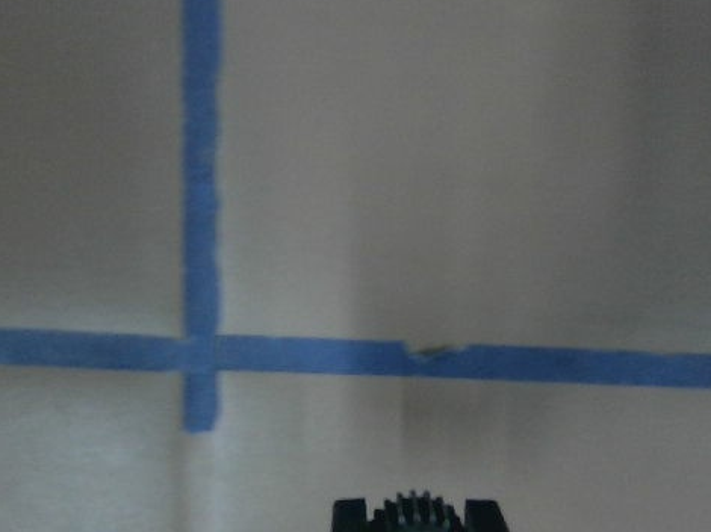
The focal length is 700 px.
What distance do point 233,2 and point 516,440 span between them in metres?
0.139

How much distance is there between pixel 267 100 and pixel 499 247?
7.3cm

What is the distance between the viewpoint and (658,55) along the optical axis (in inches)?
7.32

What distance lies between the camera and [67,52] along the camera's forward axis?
181 mm

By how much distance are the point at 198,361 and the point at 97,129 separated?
6.6 cm

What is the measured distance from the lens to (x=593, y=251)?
0.625 ft

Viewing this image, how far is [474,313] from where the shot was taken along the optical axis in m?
0.191

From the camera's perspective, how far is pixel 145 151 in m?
0.184

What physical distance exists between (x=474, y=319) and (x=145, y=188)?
0.094 meters

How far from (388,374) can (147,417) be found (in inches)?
2.62

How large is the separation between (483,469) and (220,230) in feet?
0.322

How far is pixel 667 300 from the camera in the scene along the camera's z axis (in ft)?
0.632

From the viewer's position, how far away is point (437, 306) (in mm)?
190

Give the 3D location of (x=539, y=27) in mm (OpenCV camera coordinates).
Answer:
(48, -62, 184)

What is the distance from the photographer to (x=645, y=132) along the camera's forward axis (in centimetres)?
18.8

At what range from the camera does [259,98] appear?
18.3cm

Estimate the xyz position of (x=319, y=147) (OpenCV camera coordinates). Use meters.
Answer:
(-0.009, -0.031, 0.185)

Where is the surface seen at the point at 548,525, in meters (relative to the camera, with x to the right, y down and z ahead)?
(0.055, 0.074, 0.198)
